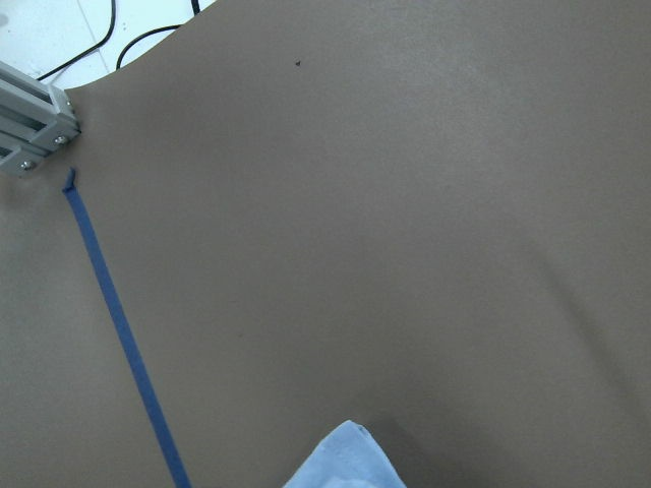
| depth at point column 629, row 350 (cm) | 23 |
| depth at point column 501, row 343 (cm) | 25 |
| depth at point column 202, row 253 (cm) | 30 |
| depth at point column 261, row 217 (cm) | 29 |
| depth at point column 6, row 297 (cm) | 34 |
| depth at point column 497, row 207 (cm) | 26 |
